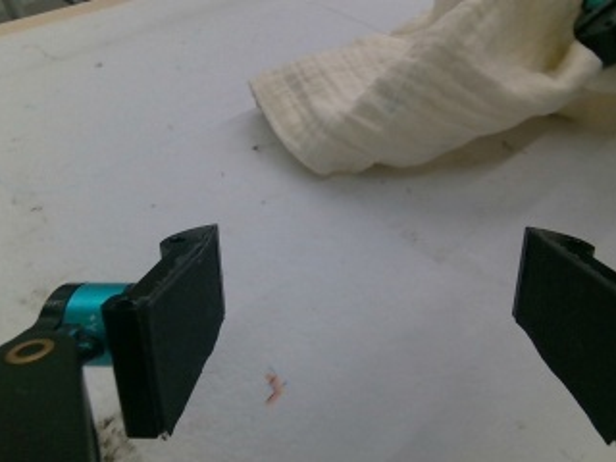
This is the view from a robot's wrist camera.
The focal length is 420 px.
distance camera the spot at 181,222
approximately 207 millimetres
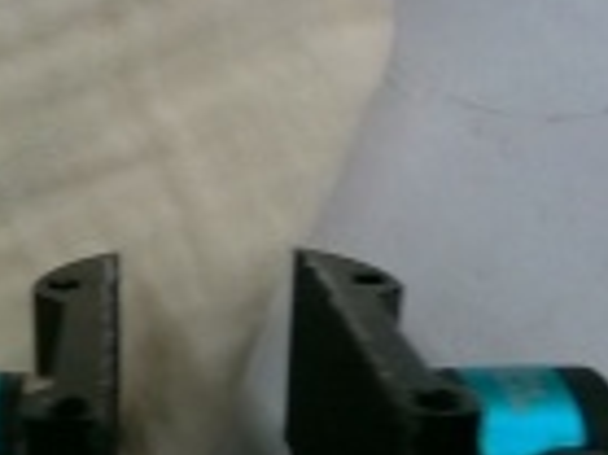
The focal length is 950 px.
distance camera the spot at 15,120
approximately 110 millimetres
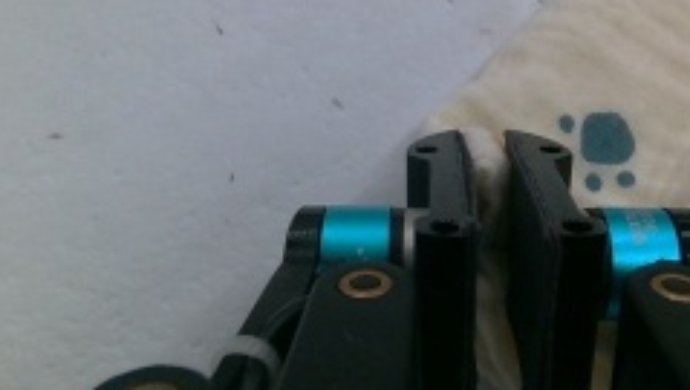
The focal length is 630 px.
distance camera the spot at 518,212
approximately 89 millimetres
